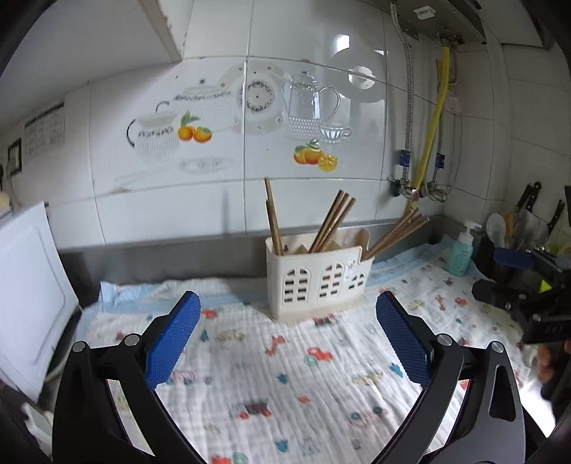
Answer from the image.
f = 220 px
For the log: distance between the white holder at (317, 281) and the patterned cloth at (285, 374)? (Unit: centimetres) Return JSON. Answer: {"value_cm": 15.7}
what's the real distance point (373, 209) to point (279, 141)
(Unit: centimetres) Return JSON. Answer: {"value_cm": 29.6}
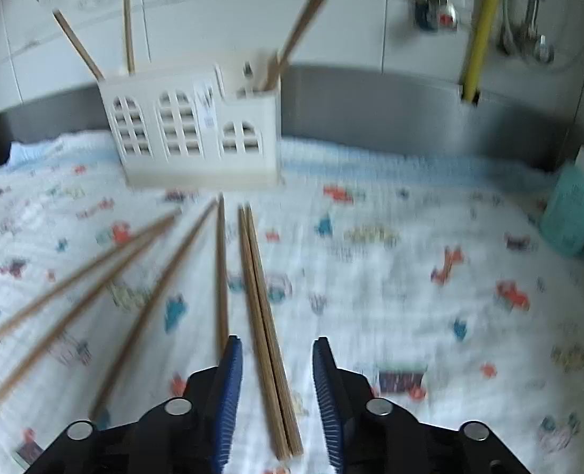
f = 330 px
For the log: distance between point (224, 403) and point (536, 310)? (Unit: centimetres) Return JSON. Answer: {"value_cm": 28.0}
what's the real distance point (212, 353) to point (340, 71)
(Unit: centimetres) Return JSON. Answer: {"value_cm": 35.8}
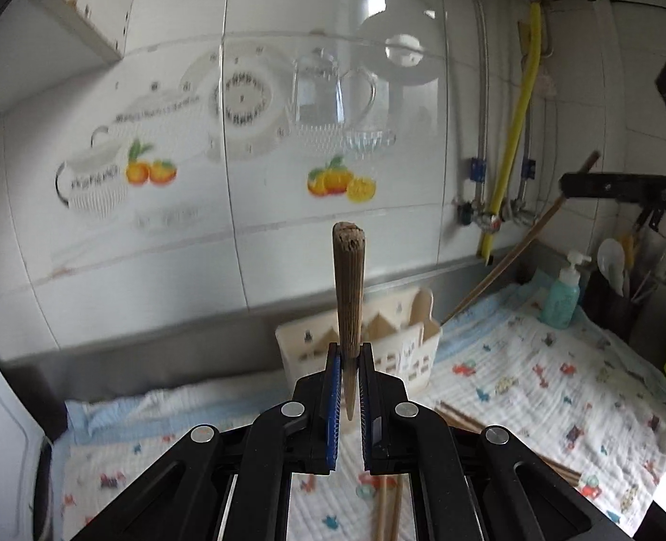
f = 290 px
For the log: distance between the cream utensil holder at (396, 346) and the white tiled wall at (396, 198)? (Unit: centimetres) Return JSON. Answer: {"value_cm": 22.7}
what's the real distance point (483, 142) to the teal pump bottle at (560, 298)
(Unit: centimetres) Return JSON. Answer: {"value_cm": 34.2}
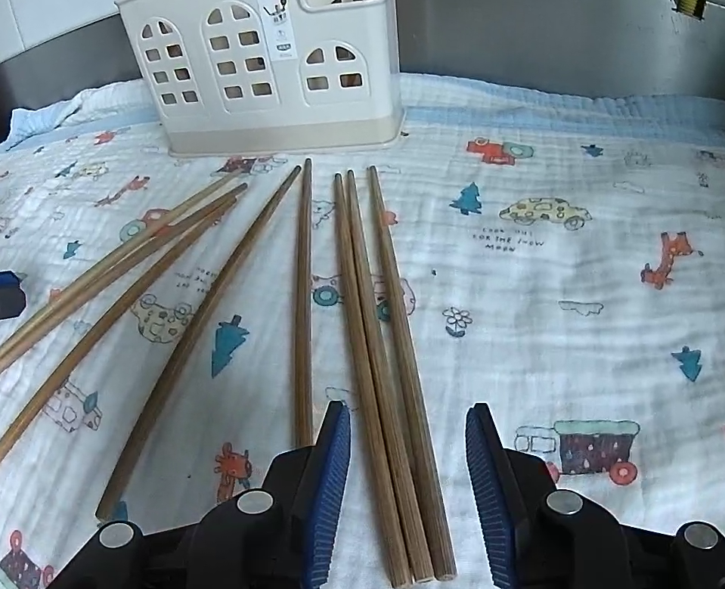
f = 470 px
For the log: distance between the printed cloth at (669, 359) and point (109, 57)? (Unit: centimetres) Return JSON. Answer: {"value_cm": 59.0}
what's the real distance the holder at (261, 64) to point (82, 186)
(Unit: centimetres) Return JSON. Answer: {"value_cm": 20.3}
